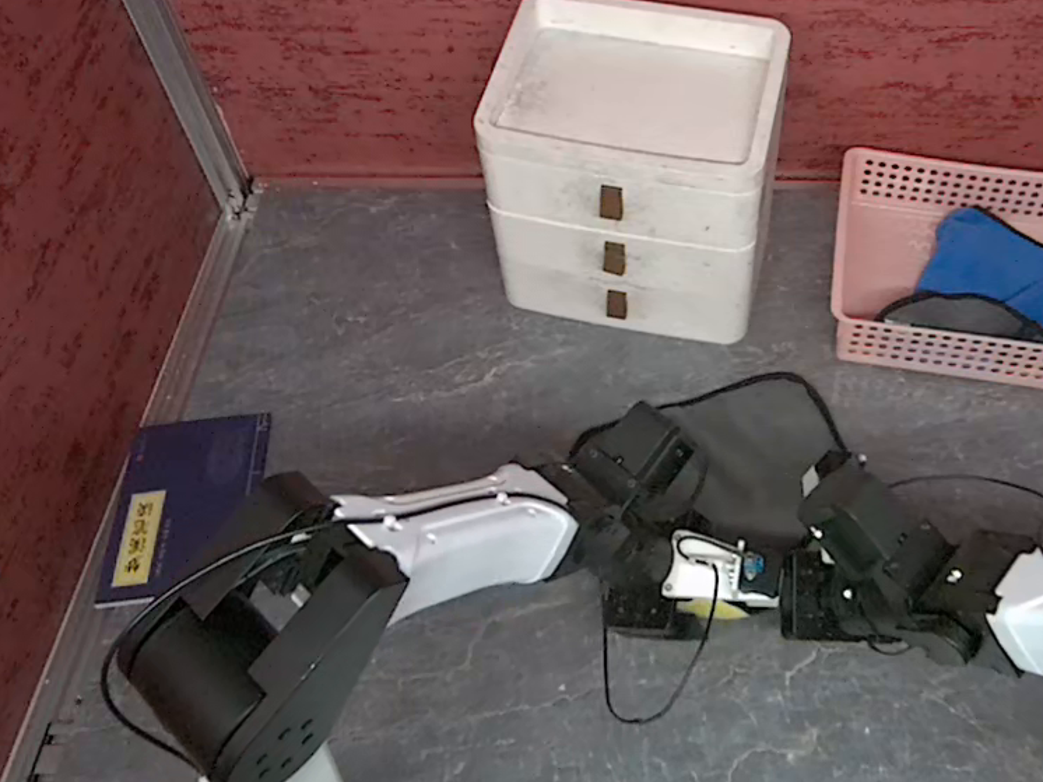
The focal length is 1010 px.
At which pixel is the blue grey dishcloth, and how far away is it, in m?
(983, 273), 1.141 m
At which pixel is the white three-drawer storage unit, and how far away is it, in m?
(629, 144), 0.927 m
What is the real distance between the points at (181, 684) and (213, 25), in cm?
82.3
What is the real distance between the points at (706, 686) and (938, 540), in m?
0.281
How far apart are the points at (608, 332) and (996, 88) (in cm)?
52.4
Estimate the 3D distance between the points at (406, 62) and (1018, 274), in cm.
73.2
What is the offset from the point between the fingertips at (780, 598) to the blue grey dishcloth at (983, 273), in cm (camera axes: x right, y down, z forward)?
25.6, -28.4, 26.1
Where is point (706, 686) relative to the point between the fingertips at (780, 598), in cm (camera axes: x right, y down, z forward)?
-6.5, 6.9, -1.8
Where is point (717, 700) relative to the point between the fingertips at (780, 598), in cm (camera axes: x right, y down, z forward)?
-5.6, 7.7, -2.7
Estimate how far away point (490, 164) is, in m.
0.948
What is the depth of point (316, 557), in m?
0.516
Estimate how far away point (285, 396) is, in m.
1.044
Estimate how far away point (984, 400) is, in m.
1.071
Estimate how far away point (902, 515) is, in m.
0.690
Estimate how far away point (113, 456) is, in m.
1.017
